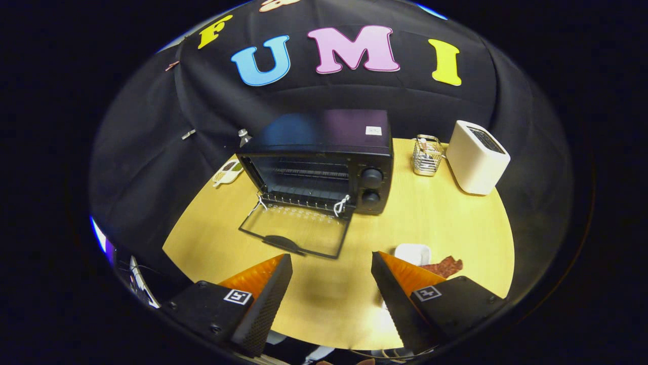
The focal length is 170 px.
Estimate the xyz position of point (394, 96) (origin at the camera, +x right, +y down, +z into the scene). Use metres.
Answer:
(0.274, -0.452, 0.558)

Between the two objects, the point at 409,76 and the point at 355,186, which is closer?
the point at 355,186

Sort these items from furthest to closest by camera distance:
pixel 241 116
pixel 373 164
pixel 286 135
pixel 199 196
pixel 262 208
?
pixel 241 116 > pixel 199 196 > pixel 262 208 > pixel 286 135 > pixel 373 164

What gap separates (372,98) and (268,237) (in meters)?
0.709

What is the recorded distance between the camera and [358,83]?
21.76 inches

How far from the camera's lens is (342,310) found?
23.2 cm

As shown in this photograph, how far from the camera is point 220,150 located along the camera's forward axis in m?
0.944

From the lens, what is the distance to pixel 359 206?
1.160ft

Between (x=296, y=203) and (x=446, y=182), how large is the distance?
43.3 cm

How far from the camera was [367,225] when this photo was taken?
36.3 centimetres

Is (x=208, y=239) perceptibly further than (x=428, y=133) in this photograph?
No

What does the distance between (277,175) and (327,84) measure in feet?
1.657

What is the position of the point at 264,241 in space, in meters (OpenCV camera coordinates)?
(-0.164, 0.149, 0.376)

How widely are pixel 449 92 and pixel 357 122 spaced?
0.573 meters

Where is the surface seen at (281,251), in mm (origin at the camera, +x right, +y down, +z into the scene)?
(-112, 166, 350)

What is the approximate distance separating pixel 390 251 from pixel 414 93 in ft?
2.259

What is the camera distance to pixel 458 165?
0.379 m

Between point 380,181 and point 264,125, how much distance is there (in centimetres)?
80.2

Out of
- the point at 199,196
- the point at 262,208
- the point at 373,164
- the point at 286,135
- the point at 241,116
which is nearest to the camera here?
the point at 373,164

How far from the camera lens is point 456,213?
1.073 feet

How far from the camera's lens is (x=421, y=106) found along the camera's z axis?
556 millimetres

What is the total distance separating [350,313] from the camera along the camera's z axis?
0.225m
